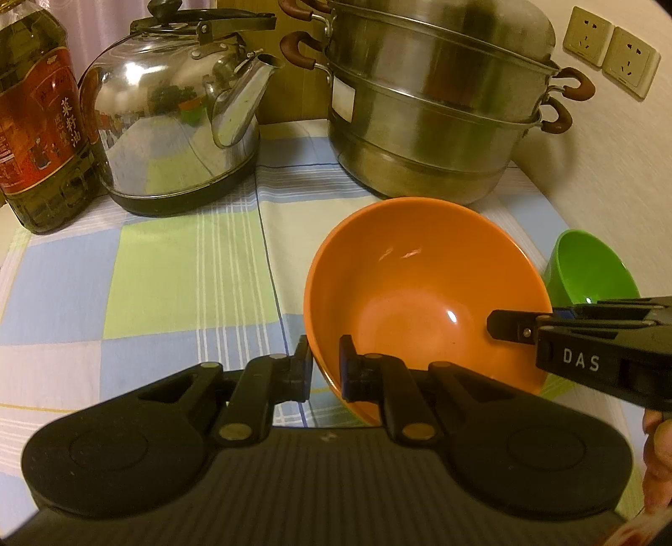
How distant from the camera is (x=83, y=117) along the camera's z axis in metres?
0.243

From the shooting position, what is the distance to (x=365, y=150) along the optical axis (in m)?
0.332

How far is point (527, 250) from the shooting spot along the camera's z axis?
352 millimetres

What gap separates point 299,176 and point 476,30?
0.276 m

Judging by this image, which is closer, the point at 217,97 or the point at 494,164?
the point at 217,97

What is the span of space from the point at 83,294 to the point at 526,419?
369 mm

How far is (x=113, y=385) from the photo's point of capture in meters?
0.213

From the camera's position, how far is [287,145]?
43.4cm

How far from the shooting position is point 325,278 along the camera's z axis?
0.176 metres

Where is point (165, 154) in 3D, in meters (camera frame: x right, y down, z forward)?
(-0.168, -0.116, 0.280)

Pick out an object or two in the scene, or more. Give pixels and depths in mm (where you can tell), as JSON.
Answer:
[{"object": "orange bowl", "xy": [424, 303], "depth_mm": 222}, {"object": "steel kettle", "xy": [177, 126], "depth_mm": 265}, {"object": "oil bottle", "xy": [38, 126]}, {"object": "separate green bowl", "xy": [588, 269], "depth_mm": 279}, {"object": "stacked steel steamer pot", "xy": [433, 118], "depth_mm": 264}]

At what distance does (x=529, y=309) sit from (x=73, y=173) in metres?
0.487

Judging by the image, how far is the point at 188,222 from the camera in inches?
13.16

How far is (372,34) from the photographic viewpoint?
231 millimetres

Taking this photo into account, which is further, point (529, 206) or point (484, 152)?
point (529, 206)

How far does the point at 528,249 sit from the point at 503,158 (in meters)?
0.128

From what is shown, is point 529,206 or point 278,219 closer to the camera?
point 278,219

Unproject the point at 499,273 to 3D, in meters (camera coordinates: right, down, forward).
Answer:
(0.116, 0.005, 0.189)
